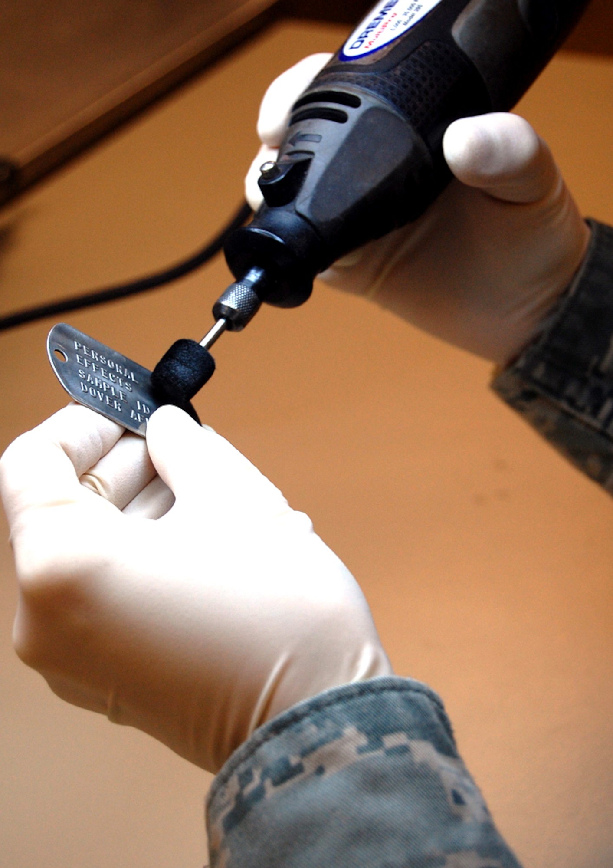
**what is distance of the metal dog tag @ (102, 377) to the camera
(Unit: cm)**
~37.6 cm

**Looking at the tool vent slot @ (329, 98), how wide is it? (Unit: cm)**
~0.4 cm

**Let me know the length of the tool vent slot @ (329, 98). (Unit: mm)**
~24 mm

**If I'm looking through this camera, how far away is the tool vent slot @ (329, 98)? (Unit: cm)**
~40.9 cm

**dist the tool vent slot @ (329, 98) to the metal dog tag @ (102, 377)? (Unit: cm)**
~13.4 cm

